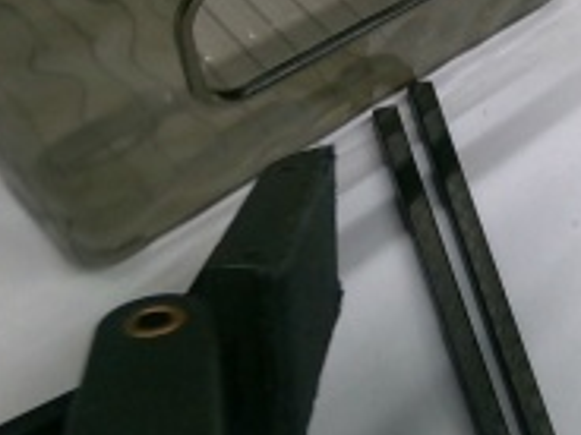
camera to the spot at pixel 402,389 distance pls
Tell me briefly.
It's 0.137 m away.
depth check: the spot at pixel 251,74 vs the spot at pixel 269,420, which is farther
Tell me briefly.
the spot at pixel 251,74
At what distance from the camera does the spot at pixel 83,111 appear? Tell me briefly.
It's about 0.115 m away.
From this vantage point, how far off is the spot at pixel 74,335? Tell me briefly.
About 0.149 m.
Which of these is closer to the viewer: the spot at pixel 329,29 or the spot at pixel 323,181? Tell me briefly.
The spot at pixel 323,181 is in front.
Roughly how far is the spot at pixel 74,335 from the spot at pixel 402,389 in the actual scene? Tell me briefly.
They're about 0.066 m apart.
So how far is the spot at pixel 329,29 from the spot at pixel 269,420? Tell me briefly.
roughly 0.127 m
